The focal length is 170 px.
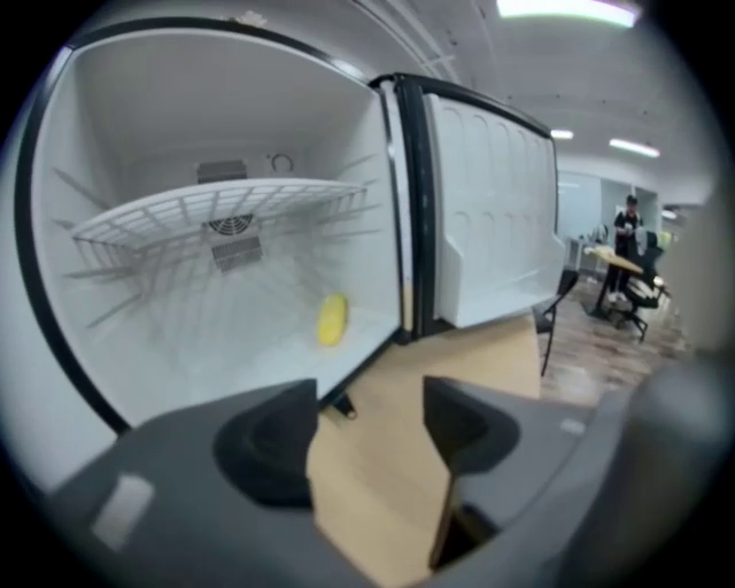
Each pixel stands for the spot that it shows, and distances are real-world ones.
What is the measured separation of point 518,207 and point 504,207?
0.043 metres

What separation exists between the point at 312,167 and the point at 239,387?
42.5 cm

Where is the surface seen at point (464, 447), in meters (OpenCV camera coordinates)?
(0.039, 0.061, 0.051)

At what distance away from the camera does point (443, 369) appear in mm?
275

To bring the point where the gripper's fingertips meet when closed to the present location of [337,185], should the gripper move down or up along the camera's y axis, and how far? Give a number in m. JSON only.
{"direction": "up", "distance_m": 0.207}

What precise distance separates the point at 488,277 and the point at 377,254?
225 millimetres

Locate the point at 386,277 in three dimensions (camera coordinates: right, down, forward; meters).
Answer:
(0.032, -0.035, 0.308)

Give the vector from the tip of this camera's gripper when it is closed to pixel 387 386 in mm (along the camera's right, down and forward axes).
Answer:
(22, 91, 150)

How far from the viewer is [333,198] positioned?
28.8 centimetres

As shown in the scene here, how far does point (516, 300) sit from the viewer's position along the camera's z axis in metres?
0.303

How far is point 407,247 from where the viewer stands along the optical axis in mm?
266

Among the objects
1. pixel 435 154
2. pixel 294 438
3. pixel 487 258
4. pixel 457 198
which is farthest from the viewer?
pixel 487 258

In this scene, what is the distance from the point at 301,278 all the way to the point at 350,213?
0.579 feet

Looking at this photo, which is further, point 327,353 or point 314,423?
point 327,353

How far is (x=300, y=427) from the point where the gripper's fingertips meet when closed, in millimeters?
59

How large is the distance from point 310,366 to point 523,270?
471mm

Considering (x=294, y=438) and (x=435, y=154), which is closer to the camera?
(x=294, y=438)

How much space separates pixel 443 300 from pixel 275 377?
298 millimetres

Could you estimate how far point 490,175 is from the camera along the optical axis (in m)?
0.227

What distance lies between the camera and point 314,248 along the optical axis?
37.8cm

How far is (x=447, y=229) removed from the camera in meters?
0.244

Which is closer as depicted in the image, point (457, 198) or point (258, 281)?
point (457, 198)

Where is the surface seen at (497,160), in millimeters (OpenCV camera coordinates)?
(229, -243, 217)

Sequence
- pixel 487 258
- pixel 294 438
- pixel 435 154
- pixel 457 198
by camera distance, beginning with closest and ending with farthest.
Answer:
pixel 294 438
pixel 435 154
pixel 457 198
pixel 487 258

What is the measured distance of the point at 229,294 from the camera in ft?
0.847

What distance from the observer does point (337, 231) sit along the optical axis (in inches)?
13.10

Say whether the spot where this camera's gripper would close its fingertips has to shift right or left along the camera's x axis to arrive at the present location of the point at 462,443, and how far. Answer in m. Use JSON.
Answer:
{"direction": "right", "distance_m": 0.030}
